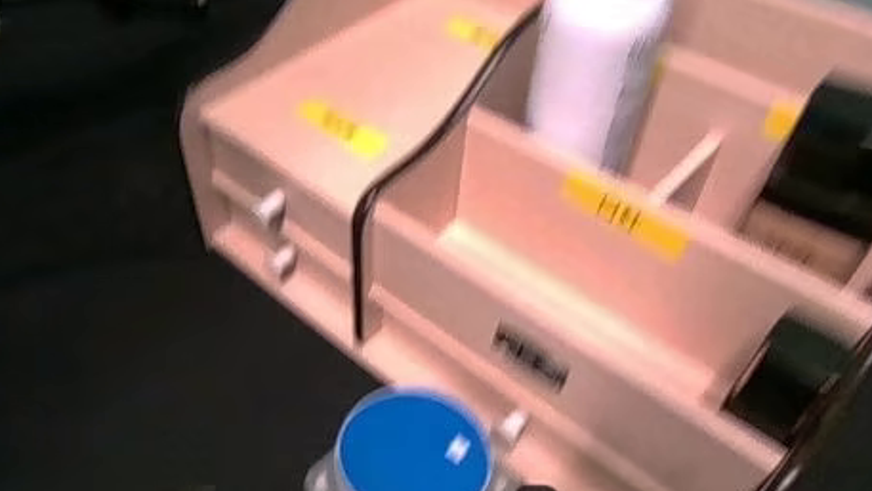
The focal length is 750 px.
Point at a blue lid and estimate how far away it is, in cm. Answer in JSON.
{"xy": [411, 448], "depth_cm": 25.9}
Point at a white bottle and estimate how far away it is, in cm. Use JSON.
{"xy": [607, 12], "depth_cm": 25.1}
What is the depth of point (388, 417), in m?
0.268
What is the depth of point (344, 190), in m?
0.310
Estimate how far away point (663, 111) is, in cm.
30.7
